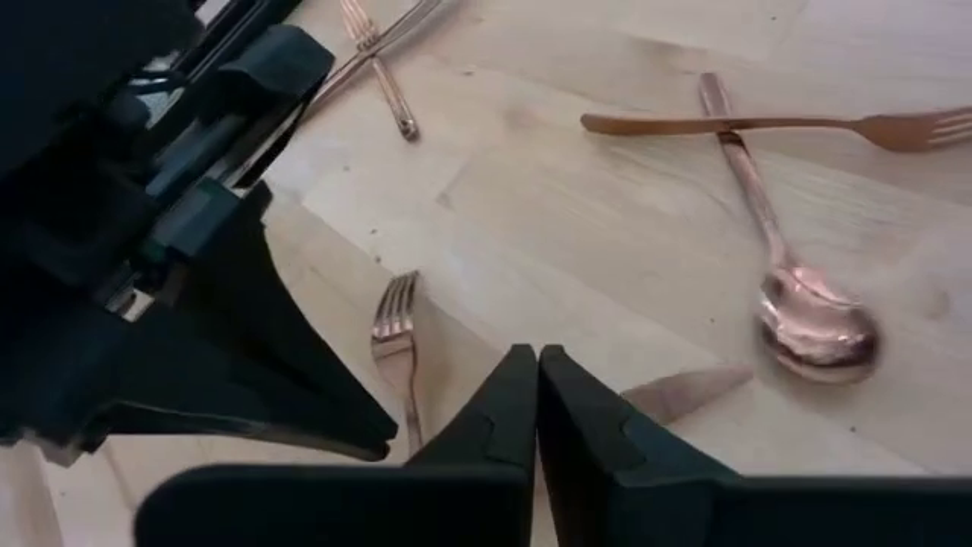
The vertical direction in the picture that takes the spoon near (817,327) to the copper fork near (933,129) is up.
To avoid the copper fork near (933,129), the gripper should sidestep left.
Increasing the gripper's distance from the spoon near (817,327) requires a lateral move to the left.
